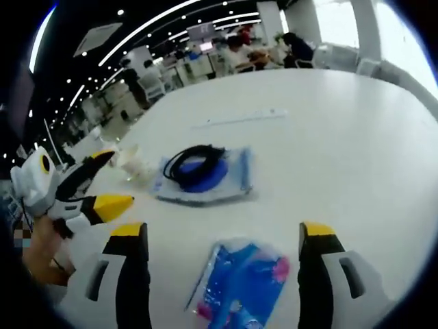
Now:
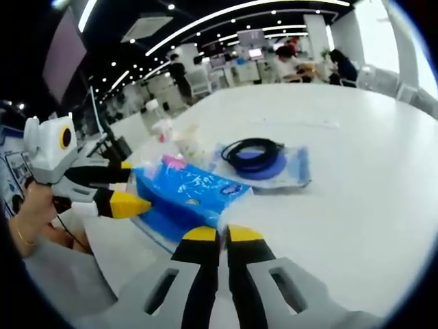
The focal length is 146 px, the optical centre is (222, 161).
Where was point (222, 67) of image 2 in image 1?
[174, 66]
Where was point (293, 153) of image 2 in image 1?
[235, 156]
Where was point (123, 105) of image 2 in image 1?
[83, 121]
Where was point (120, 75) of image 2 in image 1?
[76, 91]
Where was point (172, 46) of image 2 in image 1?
[124, 52]
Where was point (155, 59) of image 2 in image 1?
[109, 67]
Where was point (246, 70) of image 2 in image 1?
[197, 66]
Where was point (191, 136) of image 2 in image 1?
[134, 158]
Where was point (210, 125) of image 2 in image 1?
[158, 136]
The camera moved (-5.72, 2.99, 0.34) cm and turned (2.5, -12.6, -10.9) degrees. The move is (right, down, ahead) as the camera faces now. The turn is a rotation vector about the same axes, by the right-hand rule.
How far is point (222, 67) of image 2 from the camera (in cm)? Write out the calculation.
In image 1: (174, 66)
Lens distortion: too large to triangulate
Estimated depth ~ 289.8 cm
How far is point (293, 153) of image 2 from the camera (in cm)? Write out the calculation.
In image 1: (235, 156)
Lens distortion: too large to triangulate
Estimated depth ~ 27.1 cm
